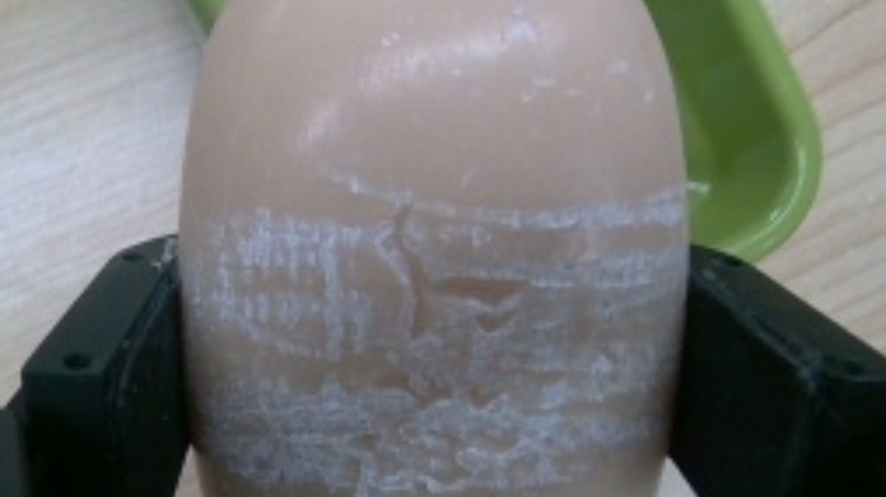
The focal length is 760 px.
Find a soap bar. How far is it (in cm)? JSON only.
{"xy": [432, 225], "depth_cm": 6.2}
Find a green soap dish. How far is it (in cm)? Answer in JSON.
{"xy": [744, 187], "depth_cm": 14.5}
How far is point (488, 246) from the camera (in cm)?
6.3
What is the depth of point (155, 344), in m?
0.072
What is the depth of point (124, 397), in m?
0.065
